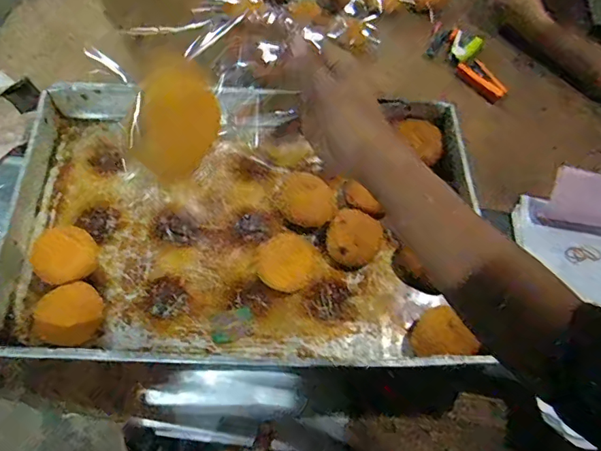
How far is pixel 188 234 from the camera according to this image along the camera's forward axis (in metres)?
0.654

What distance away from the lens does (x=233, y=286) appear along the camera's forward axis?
0.618 metres

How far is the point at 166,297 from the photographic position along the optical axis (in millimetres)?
604

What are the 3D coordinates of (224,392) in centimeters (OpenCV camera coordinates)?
(-9.6, 20.9, 58.9)

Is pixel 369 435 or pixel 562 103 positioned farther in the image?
pixel 562 103

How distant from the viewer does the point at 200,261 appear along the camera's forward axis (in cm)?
63.2

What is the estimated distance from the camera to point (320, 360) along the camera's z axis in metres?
0.582

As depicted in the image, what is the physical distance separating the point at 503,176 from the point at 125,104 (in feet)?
2.205

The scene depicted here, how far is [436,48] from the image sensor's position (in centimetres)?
91.2

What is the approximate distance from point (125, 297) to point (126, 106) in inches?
11.59

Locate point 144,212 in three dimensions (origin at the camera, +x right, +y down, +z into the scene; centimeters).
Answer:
(-22.1, -1.9, 65.9)

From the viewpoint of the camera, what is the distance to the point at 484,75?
0.897 metres

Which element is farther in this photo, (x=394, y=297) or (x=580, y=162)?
(x=580, y=162)

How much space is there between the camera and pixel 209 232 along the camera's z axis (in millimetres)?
658

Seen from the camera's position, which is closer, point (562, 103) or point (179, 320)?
point (179, 320)

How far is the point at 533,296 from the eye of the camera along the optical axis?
0.394 metres

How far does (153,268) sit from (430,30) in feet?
2.320

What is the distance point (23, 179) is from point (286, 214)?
359 mm

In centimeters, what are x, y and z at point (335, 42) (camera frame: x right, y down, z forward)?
(6.8, -35.7, 94.0)

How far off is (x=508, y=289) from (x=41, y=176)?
592 millimetres

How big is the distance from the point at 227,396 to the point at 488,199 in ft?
1.538

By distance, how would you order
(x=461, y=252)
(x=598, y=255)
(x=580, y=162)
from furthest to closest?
(x=580, y=162) → (x=598, y=255) → (x=461, y=252)

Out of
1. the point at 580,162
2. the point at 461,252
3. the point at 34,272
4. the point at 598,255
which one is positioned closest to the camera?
the point at 461,252
